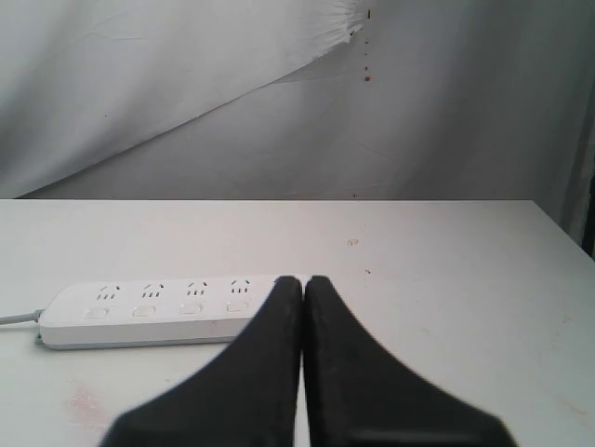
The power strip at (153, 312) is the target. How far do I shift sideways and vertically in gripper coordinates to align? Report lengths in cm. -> left 12.5; down 15.7
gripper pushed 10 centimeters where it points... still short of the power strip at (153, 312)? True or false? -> True.
